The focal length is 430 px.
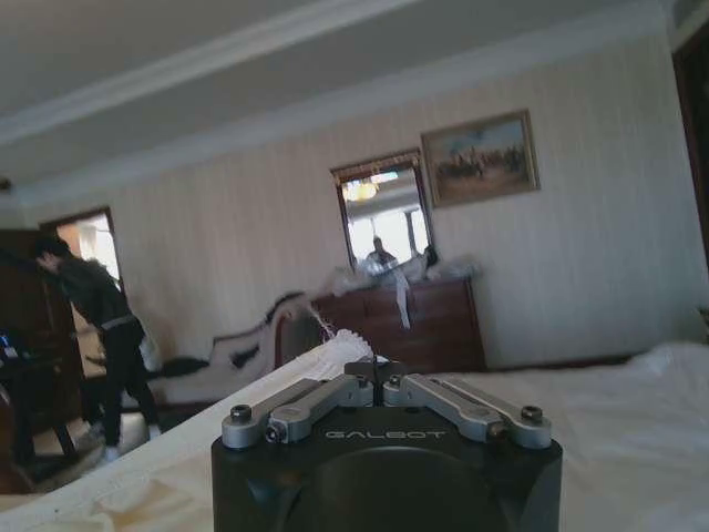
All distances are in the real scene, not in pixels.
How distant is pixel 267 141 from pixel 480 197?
72.93 inches

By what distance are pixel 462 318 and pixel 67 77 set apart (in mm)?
3041

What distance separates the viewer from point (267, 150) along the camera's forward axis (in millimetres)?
3763

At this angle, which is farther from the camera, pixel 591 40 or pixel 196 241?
pixel 196 241

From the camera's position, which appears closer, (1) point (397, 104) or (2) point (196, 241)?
(1) point (397, 104)

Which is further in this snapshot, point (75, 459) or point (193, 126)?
point (193, 126)

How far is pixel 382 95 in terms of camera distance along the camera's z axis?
3.465m

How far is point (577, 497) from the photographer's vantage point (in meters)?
0.771

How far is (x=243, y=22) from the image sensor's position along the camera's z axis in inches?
100.10

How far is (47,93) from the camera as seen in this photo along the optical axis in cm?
294.7

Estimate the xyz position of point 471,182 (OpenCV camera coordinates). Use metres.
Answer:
(0.928, -0.664, 3.313)

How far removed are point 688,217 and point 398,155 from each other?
6.745 feet

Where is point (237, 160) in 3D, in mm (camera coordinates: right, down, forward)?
(-994, -969, 3847)

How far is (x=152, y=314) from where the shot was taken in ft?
13.811

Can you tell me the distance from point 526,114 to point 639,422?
2.713 metres

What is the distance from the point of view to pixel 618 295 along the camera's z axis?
3.081 m

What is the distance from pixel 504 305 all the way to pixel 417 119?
1.597 m

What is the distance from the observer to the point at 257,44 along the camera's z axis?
8.715 ft

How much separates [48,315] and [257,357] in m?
2.639

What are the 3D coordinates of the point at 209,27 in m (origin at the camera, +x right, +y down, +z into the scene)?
(-0.819, -1.419, 2.522)

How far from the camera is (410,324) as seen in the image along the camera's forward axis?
3.032 m
